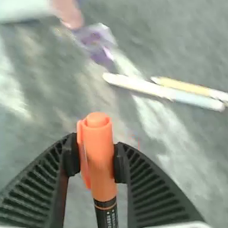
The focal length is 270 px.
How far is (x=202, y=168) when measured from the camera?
1.025 feet

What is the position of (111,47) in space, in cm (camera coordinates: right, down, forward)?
(-0.4, -8.4, 33.3)

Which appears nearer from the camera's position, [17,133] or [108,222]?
[108,222]

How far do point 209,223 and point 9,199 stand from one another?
10.71 inches

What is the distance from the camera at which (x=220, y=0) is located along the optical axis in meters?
0.342

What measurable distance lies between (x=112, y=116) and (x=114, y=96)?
2.4cm

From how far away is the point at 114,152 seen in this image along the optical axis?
132 millimetres

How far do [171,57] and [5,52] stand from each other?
20.8 cm

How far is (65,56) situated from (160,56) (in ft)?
0.389

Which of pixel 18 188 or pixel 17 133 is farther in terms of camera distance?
pixel 17 133

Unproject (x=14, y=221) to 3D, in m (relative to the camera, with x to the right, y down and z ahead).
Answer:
(-0.030, 0.033, 0.083)

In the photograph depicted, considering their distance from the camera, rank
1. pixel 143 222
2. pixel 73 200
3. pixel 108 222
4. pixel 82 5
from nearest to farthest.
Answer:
pixel 143 222
pixel 108 222
pixel 73 200
pixel 82 5

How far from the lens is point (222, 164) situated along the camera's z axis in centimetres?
31.3

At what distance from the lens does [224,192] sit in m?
0.308

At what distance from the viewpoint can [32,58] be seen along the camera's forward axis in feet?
1.083

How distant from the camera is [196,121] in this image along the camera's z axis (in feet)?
1.052

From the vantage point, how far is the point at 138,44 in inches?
13.14

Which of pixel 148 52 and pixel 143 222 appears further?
pixel 148 52

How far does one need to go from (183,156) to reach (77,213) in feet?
0.449

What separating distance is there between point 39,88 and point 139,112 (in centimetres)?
12.5

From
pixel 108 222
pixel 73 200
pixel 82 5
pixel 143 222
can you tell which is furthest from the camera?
pixel 82 5

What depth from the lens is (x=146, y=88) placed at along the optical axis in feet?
1.066

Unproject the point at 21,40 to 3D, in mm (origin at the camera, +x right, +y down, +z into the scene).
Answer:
(-116, -92, 333)
